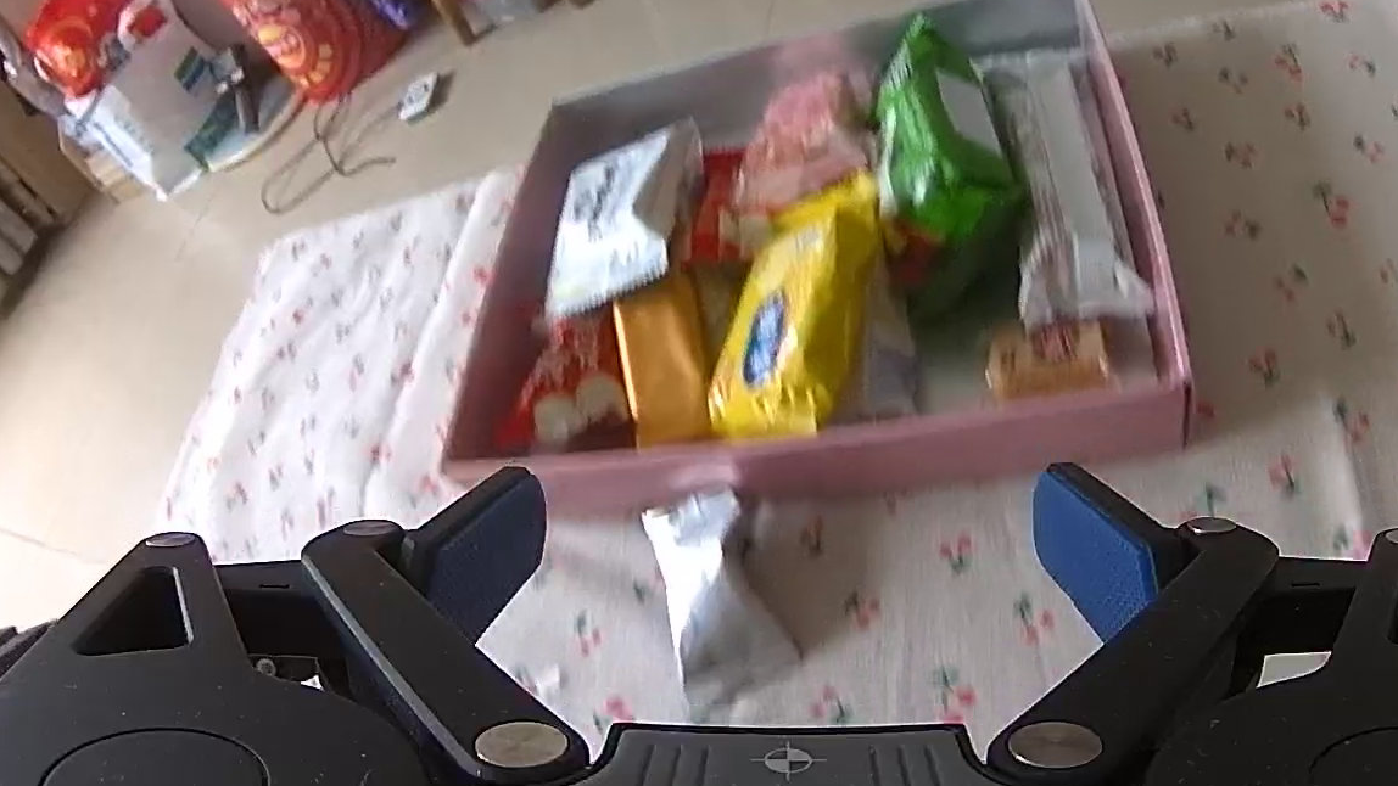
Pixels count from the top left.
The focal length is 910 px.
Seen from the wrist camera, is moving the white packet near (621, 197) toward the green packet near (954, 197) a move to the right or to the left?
right
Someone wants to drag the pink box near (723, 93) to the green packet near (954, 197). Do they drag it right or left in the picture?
right
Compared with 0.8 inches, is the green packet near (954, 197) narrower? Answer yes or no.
no
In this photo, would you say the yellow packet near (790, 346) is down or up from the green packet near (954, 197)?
down
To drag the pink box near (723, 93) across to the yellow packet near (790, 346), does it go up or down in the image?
down
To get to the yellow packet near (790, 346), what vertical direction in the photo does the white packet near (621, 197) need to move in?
down
